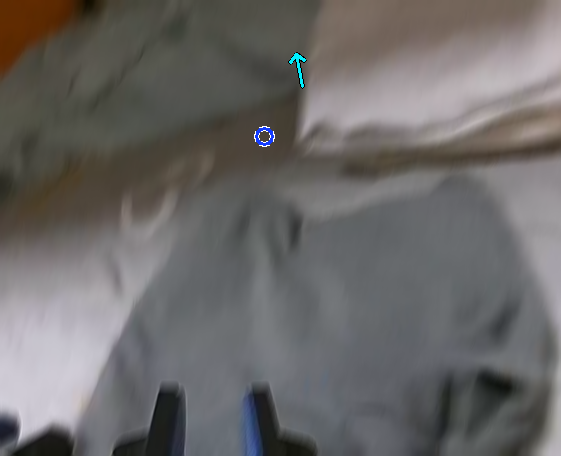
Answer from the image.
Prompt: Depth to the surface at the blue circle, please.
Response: 49.9 cm

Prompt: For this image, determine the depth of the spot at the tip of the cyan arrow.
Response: 51.3 cm

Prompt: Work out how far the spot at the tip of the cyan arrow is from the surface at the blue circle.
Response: 11.2 cm

